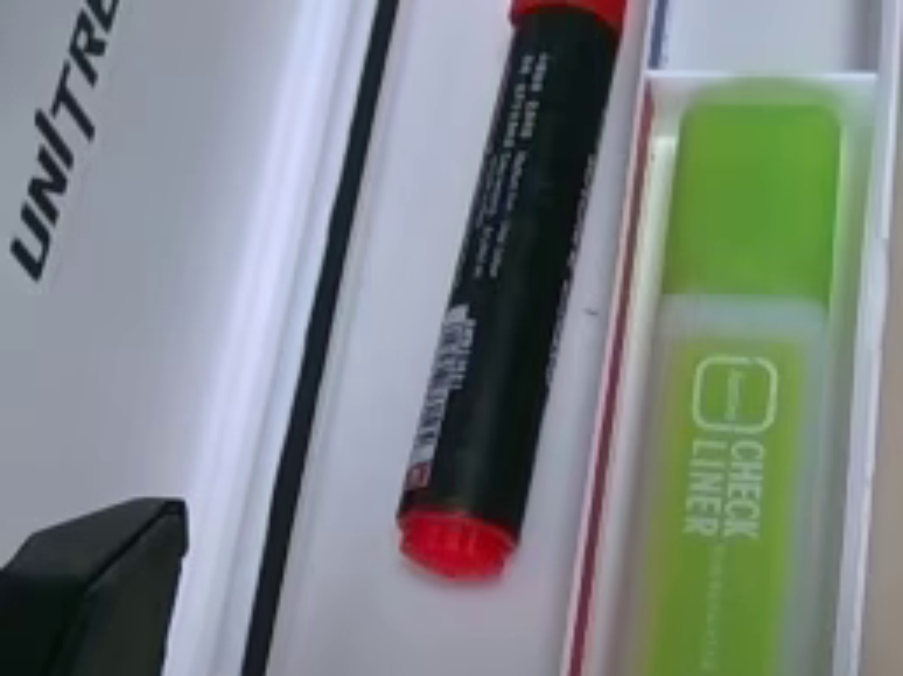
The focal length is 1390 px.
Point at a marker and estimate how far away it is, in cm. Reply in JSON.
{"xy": [470, 464], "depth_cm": 20.1}
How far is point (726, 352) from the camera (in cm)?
20.3
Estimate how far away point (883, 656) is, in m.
0.197
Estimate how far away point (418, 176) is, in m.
0.231
